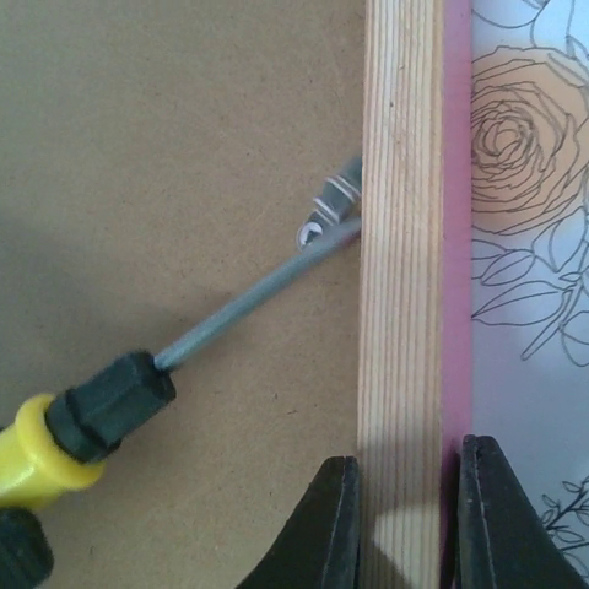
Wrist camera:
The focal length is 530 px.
Operator: If the screwdriver located at (37, 460) stays put and the metal clip located at (338, 201) is nudged so they separate, which way is the metal clip located at (338, 201) nudged, left or right, as the camera sees it?
Robot: right
Operator: If this photo were mirrored by mistake, on which side of the metal clip located at (338, 201) would the screwdriver located at (37, 460) appear, right or left?
Robot: right
